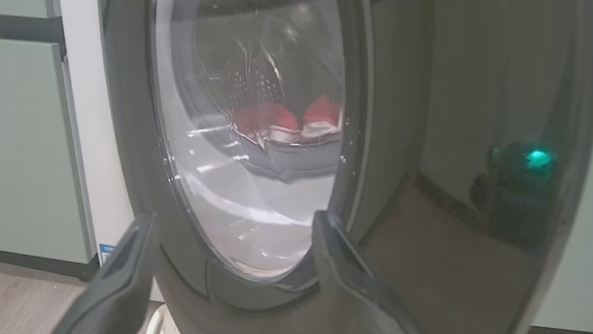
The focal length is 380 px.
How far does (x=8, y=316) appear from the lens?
2.053 feet

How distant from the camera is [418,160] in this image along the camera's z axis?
0.109 meters

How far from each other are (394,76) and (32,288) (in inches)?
33.55

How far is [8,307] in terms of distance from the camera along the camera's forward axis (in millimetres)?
645

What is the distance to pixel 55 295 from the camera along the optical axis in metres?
0.688

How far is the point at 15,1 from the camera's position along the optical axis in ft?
1.526

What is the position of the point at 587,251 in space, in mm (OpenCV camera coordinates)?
(446, 130, 622)

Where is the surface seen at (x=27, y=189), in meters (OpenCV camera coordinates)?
(-0.447, 0.035, 0.585)

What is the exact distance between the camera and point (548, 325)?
2.290 ft

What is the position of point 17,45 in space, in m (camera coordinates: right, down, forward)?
(-0.378, -0.168, 0.489)

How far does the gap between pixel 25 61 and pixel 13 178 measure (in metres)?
0.205

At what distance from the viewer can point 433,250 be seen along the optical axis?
0.107 meters

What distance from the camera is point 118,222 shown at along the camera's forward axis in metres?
0.596

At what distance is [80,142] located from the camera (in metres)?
0.536

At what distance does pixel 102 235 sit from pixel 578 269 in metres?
0.777
